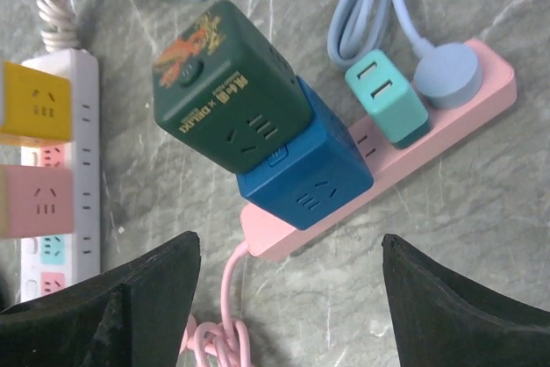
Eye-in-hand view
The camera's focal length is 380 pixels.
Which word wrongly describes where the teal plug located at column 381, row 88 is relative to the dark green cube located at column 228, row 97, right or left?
left
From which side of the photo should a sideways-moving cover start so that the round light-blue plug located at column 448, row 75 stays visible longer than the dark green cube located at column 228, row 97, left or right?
left
